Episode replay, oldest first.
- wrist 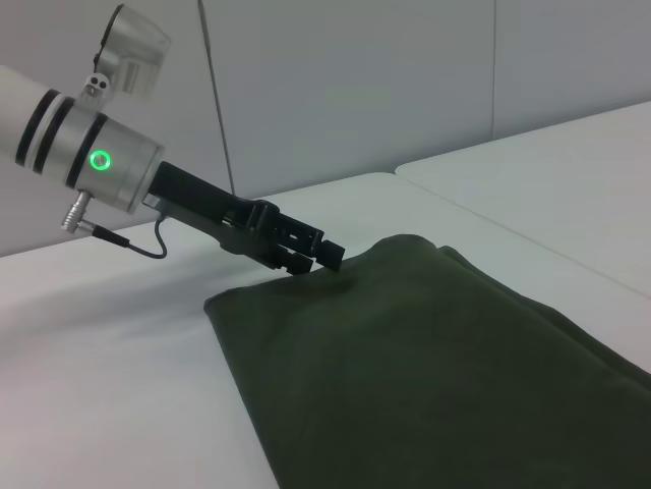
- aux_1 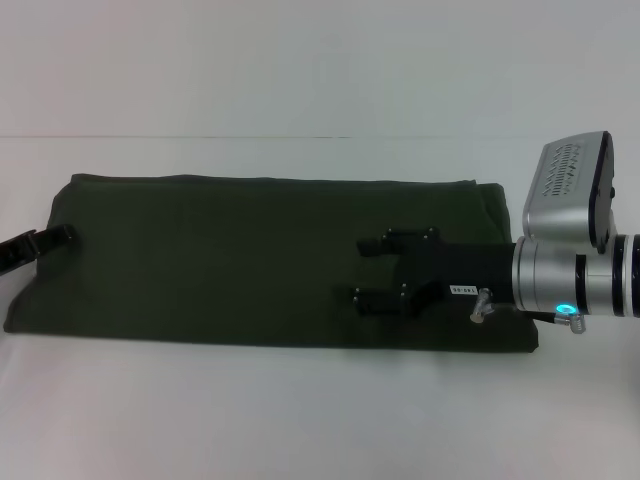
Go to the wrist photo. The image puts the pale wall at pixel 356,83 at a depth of 769 millimetres.
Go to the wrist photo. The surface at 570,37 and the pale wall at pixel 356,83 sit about 339 millimetres from each other.
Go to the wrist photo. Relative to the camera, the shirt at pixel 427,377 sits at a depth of 403 millimetres.
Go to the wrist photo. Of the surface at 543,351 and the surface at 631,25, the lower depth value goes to the surface at 543,351.
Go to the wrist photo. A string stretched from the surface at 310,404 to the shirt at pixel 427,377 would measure 79 millimetres.
